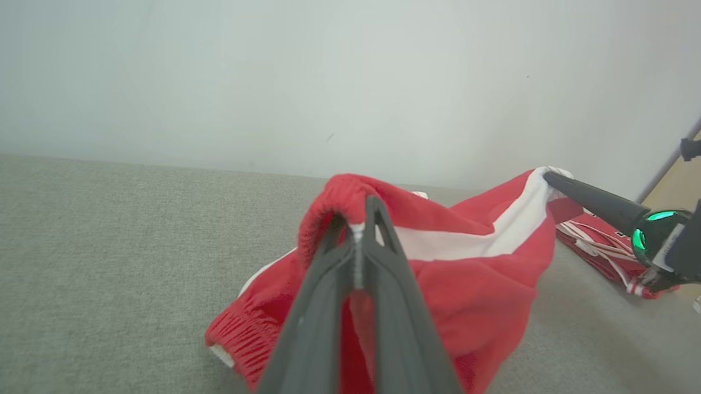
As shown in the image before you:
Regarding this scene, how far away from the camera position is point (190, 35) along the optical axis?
400mm

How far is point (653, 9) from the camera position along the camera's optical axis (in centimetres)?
63.8

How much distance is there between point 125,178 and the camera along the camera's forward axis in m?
0.280

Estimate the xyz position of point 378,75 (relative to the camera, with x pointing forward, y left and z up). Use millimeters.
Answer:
(518, -48, 207)

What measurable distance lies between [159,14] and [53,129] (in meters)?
0.211

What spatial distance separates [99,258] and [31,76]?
13.38 inches

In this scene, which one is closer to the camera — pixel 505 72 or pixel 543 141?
pixel 505 72

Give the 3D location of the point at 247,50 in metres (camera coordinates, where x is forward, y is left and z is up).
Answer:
(0.432, 0.146, 0.208)

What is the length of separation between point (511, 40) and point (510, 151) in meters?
0.256

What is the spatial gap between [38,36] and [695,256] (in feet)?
2.144

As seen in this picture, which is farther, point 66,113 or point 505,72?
point 505,72

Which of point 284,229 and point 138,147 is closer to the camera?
point 284,229

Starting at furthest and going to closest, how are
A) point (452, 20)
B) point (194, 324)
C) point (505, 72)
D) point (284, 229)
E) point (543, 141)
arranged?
point (543, 141) > point (505, 72) > point (452, 20) > point (284, 229) > point (194, 324)

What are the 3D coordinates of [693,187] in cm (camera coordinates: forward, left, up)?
(91.6, -111.3, 3.2)

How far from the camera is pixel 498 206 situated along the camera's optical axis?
0.843 ft

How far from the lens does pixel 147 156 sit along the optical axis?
1.500 feet

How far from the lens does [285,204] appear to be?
321 millimetres

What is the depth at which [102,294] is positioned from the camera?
0.579 ft

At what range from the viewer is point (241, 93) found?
1.508 feet

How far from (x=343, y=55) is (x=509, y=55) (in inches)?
13.40

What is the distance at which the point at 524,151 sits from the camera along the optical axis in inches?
29.08

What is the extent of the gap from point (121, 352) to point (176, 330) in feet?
0.088

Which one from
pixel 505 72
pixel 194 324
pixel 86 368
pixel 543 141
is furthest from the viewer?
pixel 543 141
